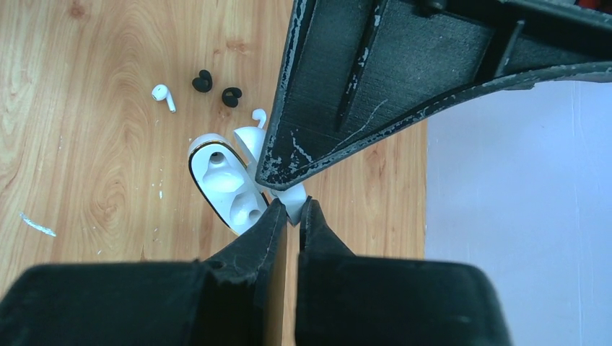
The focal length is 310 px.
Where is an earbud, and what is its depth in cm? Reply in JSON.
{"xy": [160, 93], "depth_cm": 33.5}
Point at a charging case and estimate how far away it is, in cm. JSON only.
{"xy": [221, 174], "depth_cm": 13.8}
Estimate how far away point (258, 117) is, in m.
0.404
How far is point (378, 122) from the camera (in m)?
0.103
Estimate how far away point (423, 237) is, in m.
0.609
